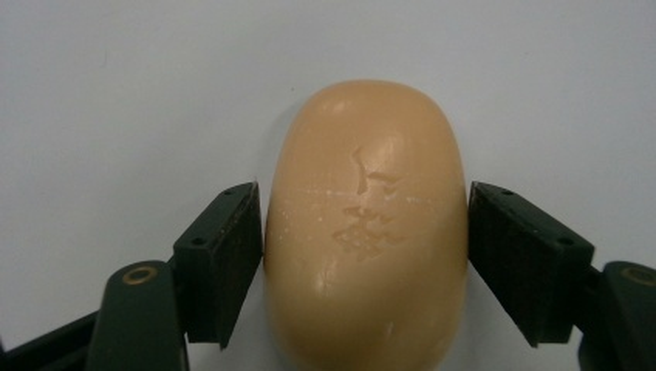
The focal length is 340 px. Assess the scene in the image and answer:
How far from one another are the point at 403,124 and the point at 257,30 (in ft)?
0.289

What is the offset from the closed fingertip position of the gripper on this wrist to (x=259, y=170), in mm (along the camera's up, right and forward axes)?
(12, -35, 8)

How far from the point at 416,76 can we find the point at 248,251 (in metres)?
0.094

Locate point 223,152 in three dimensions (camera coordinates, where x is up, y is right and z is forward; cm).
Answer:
(1.2, -3.8, 12.4)

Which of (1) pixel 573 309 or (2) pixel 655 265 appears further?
(2) pixel 655 265

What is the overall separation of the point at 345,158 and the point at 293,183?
1.5 cm

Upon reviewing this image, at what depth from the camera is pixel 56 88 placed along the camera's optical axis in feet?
0.444

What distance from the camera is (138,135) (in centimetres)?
12.7

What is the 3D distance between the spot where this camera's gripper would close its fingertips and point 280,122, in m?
0.044

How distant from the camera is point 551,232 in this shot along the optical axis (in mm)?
68

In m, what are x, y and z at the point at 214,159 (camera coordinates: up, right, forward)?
(0.009, -0.041, 0.123)

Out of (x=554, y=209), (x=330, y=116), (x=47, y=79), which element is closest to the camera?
(x=330, y=116)

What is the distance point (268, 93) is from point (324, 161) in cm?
5.9

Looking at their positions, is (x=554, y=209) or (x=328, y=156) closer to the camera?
(x=328, y=156)

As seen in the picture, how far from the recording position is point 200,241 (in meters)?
0.068

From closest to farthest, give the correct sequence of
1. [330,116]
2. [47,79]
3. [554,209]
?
[330,116]
[554,209]
[47,79]

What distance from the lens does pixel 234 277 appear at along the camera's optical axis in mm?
75

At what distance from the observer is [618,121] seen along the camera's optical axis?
12.2 cm

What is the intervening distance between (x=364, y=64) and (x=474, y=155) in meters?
0.055

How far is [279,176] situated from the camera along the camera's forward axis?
8.8 centimetres

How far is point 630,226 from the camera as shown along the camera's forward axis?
110 mm

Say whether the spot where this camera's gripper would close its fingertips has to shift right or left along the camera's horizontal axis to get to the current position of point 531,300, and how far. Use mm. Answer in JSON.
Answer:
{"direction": "right", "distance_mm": 33}

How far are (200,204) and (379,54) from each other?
91mm

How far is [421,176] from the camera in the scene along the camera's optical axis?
0.083 m

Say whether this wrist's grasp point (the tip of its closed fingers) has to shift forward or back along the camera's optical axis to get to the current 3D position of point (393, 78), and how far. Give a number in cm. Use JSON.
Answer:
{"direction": "forward", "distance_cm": 1.9}

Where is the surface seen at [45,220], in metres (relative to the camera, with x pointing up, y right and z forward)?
(-0.013, -0.099, 0.117)

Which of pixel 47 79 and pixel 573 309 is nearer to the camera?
pixel 573 309
